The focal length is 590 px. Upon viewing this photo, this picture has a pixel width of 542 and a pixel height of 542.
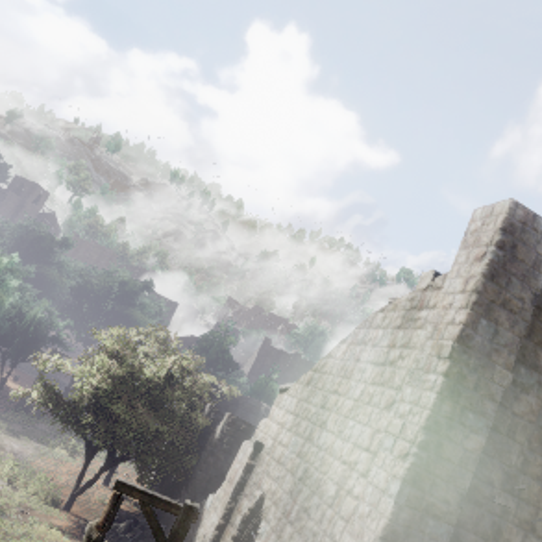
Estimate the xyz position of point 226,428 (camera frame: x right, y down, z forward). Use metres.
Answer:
(-1.62, 6.36, 23.90)

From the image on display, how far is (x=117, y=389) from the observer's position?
76.7 feet

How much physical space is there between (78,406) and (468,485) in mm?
18493

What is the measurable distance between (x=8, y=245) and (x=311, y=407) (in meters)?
49.9

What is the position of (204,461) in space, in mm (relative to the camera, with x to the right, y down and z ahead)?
(-2478, 7603, 23627)

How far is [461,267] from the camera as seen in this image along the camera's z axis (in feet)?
37.7

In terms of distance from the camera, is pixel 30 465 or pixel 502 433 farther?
pixel 30 465

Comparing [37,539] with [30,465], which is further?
[30,465]

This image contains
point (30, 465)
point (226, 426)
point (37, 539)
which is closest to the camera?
point (37, 539)

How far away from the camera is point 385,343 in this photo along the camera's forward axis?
14.0 meters

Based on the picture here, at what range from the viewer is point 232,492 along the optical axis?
1850cm

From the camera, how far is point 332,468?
13502 millimetres

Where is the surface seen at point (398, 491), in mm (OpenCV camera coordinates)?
(2242, 3796, 9828)

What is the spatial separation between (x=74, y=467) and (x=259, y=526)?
20.3m

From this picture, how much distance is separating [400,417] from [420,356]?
4.17ft

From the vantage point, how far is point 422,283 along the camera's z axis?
13489mm

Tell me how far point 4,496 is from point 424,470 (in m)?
19.2

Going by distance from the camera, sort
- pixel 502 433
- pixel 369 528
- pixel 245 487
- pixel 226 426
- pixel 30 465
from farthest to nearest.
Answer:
1. pixel 30 465
2. pixel 226 426
3. pixel 245 487
4. pixel 502 433
5. pixel 369 528

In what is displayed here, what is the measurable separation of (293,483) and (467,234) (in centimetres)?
797

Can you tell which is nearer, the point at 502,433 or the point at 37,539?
the point at 502,433

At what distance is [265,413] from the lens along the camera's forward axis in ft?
128

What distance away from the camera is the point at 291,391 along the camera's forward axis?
1898 cm

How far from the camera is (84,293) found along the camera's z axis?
67.9 m
